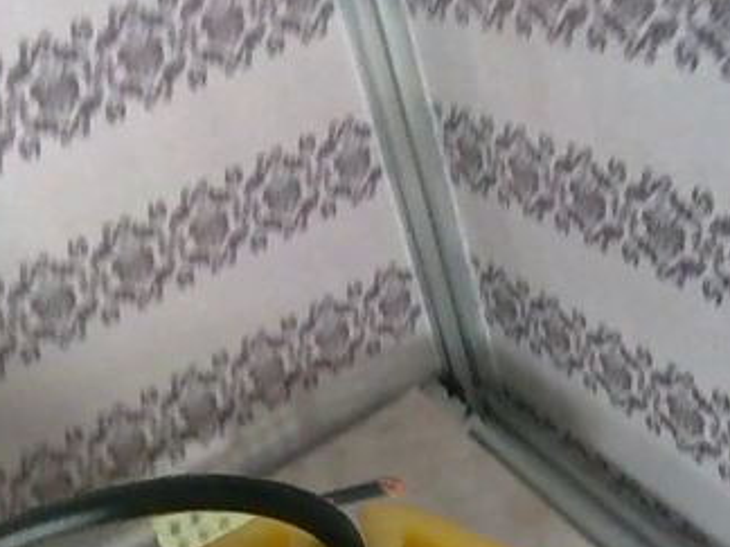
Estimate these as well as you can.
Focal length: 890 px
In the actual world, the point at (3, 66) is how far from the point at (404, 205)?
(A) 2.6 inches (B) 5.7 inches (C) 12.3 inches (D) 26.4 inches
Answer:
(C) 12.3 inches
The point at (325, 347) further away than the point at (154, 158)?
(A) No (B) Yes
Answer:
(B) Yes
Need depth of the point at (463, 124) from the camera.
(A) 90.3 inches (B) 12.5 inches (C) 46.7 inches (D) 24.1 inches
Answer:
(D) 24.1 inches
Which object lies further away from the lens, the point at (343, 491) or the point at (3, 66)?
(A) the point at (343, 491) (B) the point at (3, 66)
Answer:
(A) the point at (343, 491)
